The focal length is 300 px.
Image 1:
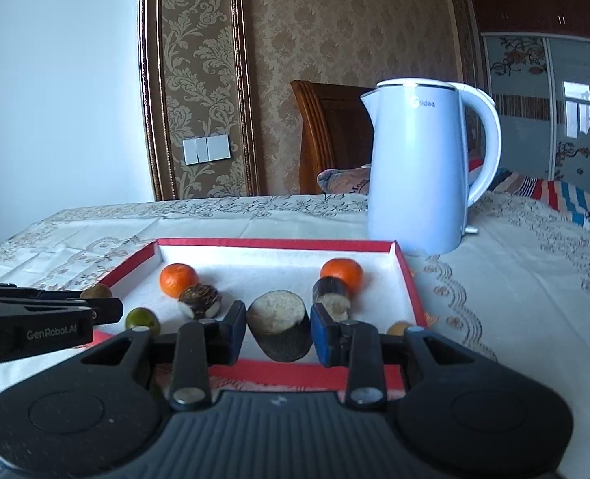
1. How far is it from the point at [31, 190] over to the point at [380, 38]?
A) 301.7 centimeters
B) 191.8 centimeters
B) 191.8 centimeters
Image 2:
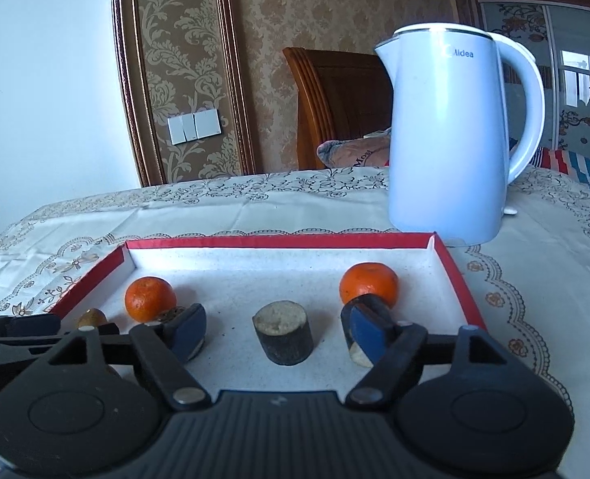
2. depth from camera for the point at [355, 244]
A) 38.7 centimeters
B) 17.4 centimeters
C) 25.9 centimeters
C) 25.9 centimeters
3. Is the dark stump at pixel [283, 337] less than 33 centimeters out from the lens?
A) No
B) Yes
B) Yes
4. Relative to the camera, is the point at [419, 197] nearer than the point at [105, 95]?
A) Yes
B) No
A) Yes
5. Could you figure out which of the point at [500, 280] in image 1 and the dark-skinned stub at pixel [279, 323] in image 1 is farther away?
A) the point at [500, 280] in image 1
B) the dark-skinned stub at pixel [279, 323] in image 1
A) the point at [500, 280] in image 1
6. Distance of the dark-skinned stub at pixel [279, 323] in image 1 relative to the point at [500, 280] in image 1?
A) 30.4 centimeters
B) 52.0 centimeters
A) 30.4 centimeters
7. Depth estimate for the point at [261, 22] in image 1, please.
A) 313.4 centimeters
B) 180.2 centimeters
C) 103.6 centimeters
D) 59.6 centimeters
C) 103.6 centimeters
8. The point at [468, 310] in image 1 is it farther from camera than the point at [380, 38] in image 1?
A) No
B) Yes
A) No
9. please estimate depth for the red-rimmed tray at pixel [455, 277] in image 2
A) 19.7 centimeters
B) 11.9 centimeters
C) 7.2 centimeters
A) 19.7 centimeters
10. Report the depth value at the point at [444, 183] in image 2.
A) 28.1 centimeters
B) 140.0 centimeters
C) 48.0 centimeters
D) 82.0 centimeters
A) 28.1 centimeters
